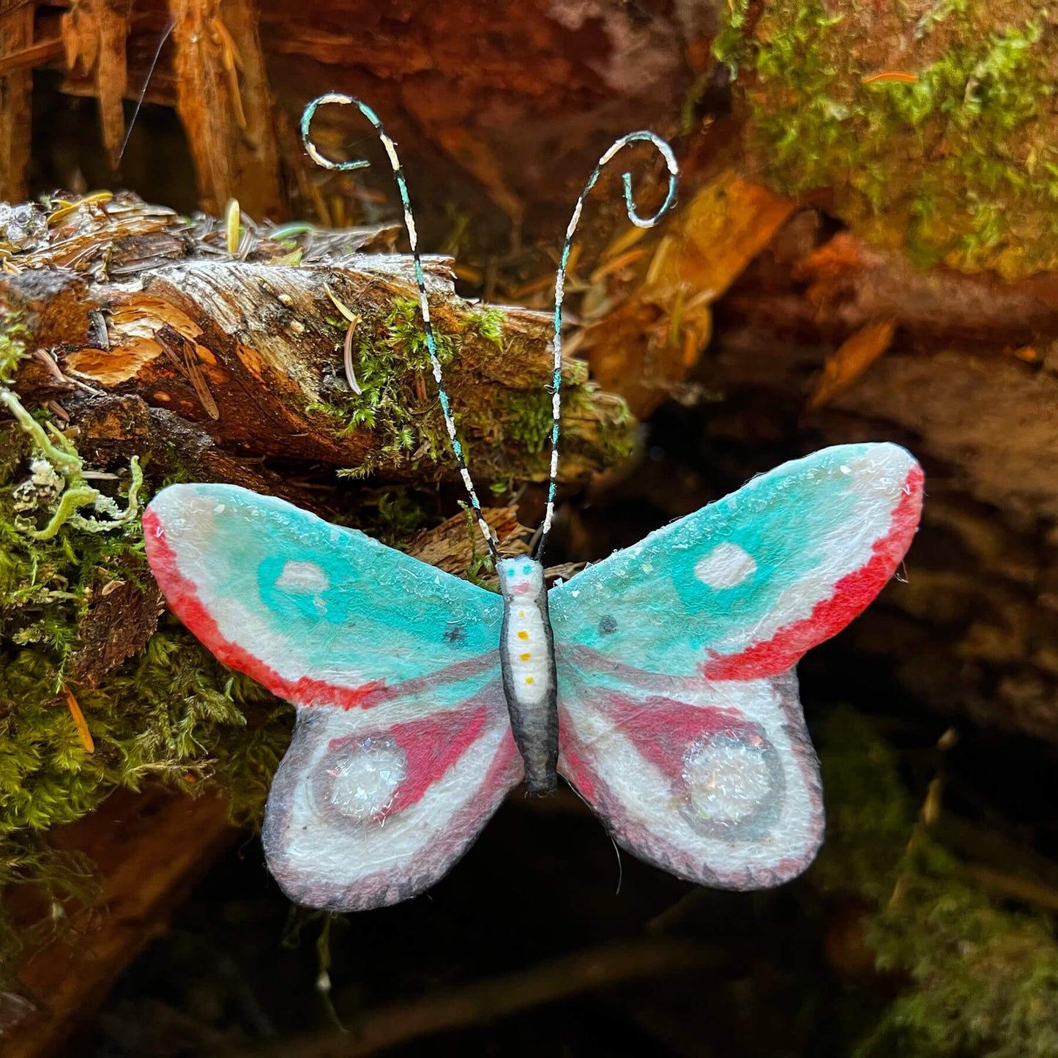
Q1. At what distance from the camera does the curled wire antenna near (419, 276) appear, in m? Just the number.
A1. 0.160

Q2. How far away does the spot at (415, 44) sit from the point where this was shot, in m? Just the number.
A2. 0.194

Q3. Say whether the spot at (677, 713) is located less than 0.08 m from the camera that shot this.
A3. no

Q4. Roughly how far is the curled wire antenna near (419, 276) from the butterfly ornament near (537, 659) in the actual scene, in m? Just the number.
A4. 0.058

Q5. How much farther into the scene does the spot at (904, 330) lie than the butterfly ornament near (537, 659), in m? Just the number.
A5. 0.058

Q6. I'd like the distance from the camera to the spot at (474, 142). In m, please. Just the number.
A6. 0.205

